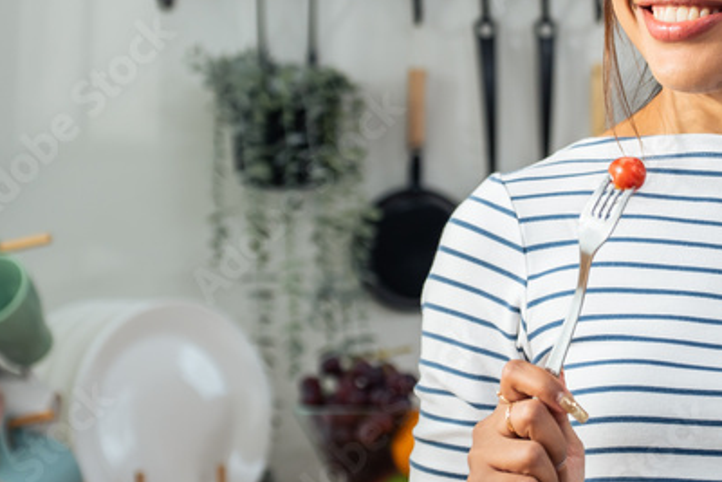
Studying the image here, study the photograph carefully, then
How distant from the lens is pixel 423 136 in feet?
6.38

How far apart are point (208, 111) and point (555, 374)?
1332 millimetres

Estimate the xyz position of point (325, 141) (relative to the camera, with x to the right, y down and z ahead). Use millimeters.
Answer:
(-45, -129, 1894)

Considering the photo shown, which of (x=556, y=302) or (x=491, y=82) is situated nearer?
(x=556, y=302)

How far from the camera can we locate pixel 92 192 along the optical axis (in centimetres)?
196

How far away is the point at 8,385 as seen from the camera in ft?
5.19

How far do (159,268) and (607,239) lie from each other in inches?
48.3

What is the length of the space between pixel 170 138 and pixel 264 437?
17.3 inches

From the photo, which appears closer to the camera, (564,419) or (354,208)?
(564,419)

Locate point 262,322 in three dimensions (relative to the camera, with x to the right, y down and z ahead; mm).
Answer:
(-128, 106, 1928)

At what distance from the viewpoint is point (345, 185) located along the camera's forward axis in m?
1.92

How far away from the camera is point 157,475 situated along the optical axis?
172cm

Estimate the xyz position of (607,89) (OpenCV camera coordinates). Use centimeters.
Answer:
(16, -10, 96)

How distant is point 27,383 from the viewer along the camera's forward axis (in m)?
1.59

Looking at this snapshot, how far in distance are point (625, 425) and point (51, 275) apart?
131 centimetres

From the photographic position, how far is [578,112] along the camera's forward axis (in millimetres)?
1951

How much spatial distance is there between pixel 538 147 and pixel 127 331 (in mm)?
599

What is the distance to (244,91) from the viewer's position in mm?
1873

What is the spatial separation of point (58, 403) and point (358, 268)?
0.44 metres

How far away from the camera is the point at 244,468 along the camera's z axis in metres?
1.77

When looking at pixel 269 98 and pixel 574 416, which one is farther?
pixel 269 98
